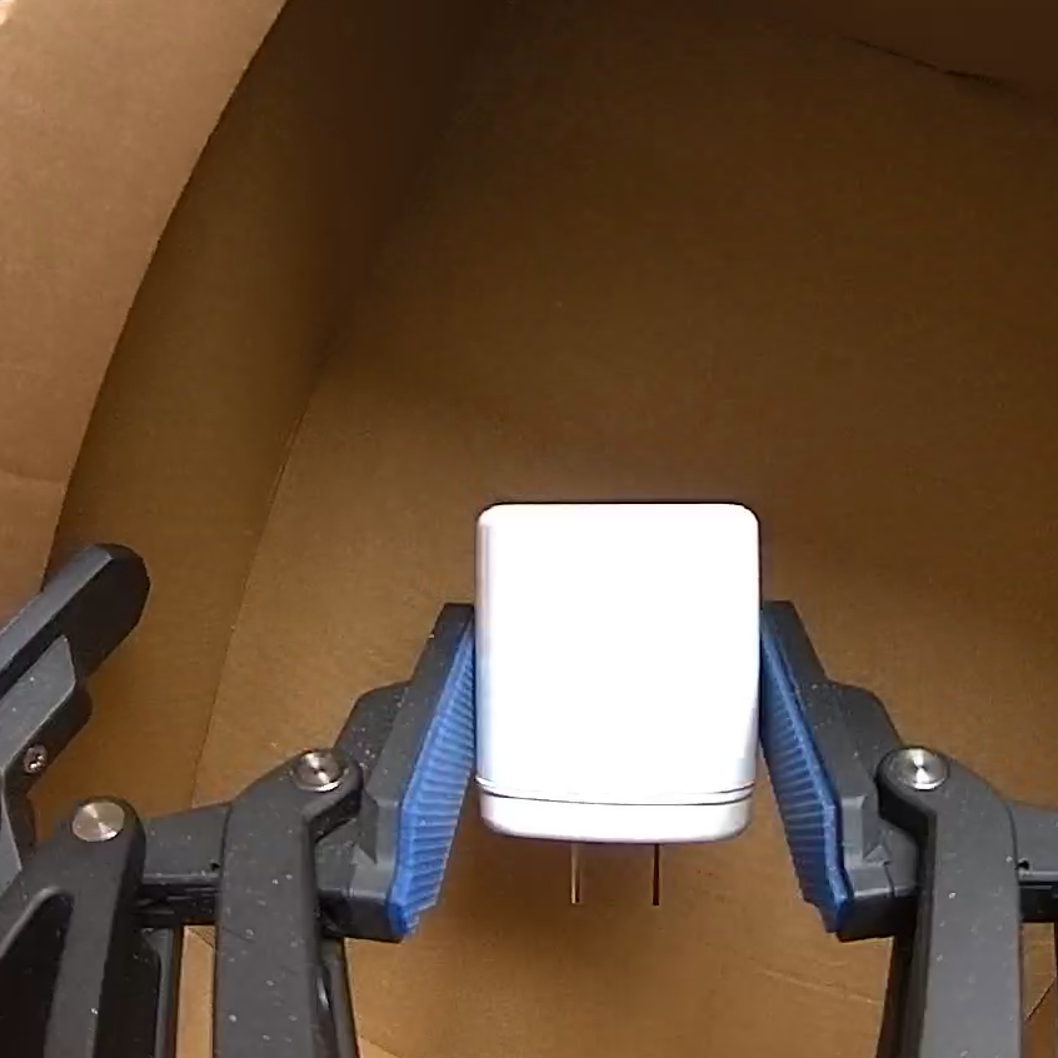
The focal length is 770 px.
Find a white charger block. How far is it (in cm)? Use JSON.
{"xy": [617, 620], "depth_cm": 10.4}
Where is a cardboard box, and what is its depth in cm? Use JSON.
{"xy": [881, 61], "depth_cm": 15.2}
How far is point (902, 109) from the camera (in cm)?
15.1
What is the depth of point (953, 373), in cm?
14.4
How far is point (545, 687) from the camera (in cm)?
10.4
